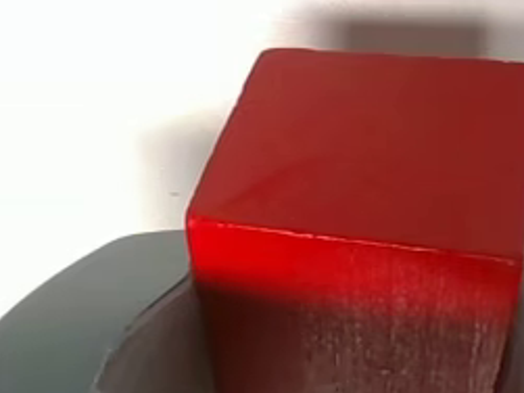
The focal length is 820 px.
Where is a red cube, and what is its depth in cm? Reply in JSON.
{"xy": [358, 216], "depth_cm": 9.6}
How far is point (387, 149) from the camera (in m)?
0.103
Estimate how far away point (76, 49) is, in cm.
16.1
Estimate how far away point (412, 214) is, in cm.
9.5
